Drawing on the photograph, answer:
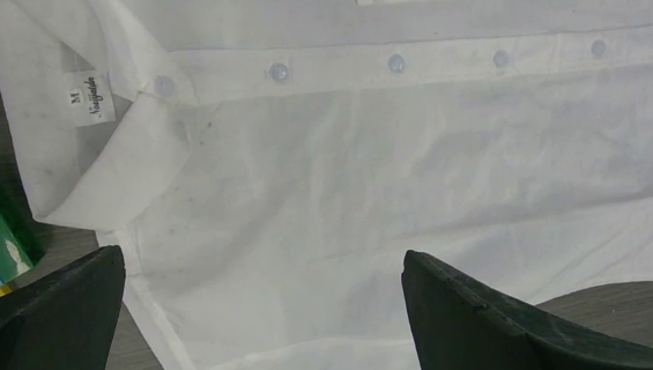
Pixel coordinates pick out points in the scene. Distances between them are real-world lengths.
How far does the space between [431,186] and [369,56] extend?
10.4cm

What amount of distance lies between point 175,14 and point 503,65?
0.788 ft

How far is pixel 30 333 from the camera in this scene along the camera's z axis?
0.277 ft

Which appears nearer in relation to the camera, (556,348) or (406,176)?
(556,348)

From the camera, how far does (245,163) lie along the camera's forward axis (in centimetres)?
32.5

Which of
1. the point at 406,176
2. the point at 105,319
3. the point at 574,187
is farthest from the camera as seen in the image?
the point at 574,187

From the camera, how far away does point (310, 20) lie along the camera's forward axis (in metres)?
0.331

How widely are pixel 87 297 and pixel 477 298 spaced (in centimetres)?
8.7

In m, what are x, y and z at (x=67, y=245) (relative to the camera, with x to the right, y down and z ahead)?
(-0.164, 0.038, 0.298)

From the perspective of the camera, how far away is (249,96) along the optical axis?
321 millimetres

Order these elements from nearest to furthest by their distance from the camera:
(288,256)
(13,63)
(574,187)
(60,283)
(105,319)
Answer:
(60,283) < (105,319) < (13,63) < (288,256) < (574,187)

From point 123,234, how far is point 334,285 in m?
0.148

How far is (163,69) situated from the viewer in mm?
299

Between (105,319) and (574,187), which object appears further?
(574,187)

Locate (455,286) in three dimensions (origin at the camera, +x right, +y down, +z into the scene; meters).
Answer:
(0.028, 0.022, 0.112)

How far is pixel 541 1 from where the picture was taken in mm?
395

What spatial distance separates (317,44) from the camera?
1.096 ft

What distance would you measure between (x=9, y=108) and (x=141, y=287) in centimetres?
13.3

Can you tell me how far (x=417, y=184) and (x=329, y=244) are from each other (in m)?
0.079

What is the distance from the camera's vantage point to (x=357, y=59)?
345 mm

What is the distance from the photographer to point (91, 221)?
0.284m

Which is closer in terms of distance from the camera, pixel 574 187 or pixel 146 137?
pixel 146 137

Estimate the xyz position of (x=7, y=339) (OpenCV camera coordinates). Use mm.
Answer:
(-53, 26, 77)
